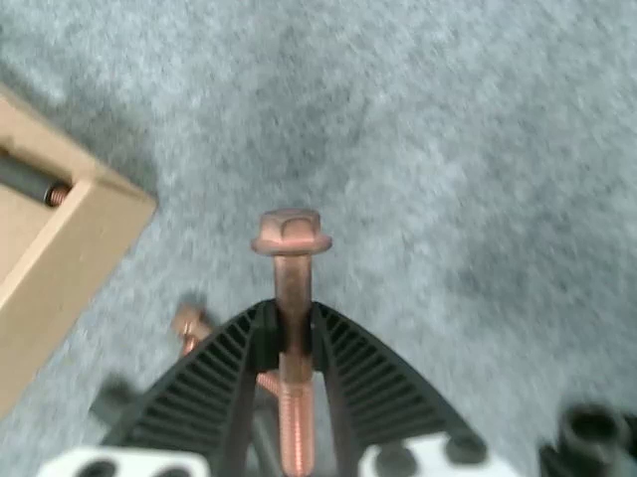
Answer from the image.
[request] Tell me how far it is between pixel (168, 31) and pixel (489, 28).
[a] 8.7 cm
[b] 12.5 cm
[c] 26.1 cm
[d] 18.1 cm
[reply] [d] 18.1 cm
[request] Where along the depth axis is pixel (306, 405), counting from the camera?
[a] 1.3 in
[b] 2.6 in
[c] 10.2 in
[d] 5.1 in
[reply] [d] 5.1 in
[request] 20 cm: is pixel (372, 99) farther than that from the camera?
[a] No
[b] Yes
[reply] [b] Yes
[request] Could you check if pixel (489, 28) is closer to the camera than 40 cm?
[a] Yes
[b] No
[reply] [a] Yes
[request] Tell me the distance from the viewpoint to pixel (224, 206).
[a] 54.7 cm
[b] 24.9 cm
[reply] [b] 24.9 cm
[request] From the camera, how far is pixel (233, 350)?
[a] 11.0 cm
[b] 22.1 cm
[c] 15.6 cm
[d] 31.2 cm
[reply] [a] 11.0 cm
